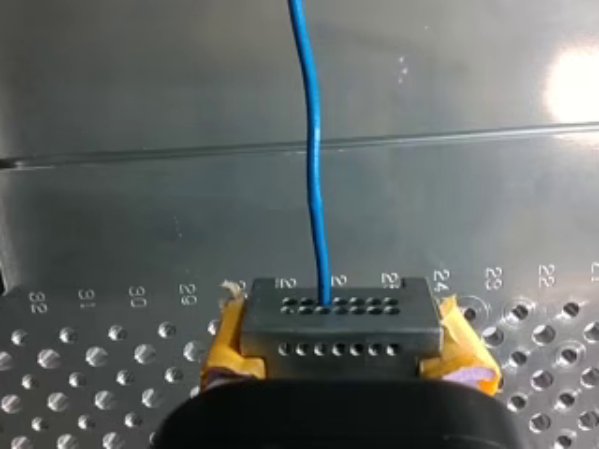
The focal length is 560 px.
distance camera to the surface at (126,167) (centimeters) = 21.5
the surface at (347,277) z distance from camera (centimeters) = 21.9
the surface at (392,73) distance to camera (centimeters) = 19.9
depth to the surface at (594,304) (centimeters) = 21.5
